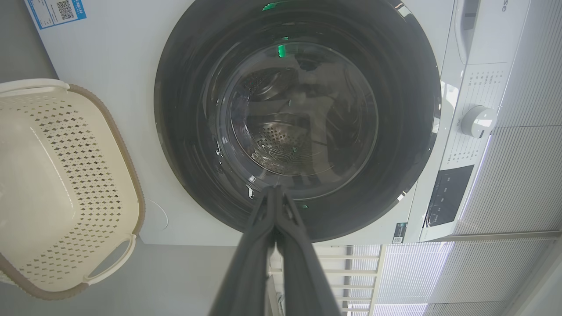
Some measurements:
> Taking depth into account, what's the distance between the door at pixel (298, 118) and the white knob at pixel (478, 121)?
11.9 in
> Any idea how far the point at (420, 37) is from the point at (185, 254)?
35.7 in
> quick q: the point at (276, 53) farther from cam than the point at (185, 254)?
nope
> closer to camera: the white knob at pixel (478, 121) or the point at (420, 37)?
the point at (420, 37)
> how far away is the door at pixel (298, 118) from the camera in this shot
16.1 in
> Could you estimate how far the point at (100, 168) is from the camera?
15.9 in
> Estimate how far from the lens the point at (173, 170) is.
15.8 in
